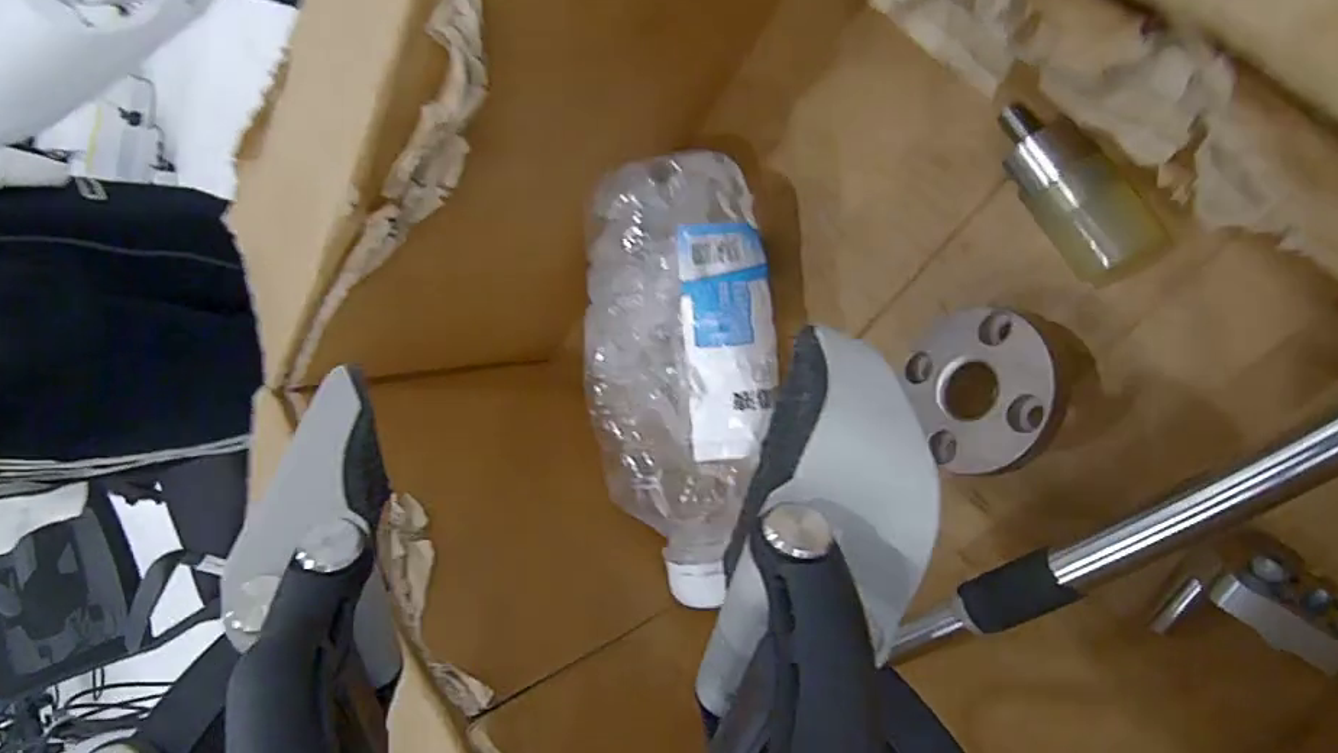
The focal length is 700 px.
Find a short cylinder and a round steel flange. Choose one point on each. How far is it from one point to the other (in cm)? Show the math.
Short cylinder: at (1082, 194), depth ≈ 19.9 cm
Round steel flange: at (982, 387), depth ≈ 21.0 cm
Offset across the image ≈ 6.3 cm
Depth offset = 21.0 - 19.9 = 1.1 cm
Total distance = √(offset across the image² + depth offset²) = √(6.3² + 1.1²) = 6.4 cm
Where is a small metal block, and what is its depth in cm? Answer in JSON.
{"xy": [1269, 608], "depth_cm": 16.9}
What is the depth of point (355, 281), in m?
0.241
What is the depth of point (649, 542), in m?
0.298
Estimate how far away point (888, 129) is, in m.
0.258
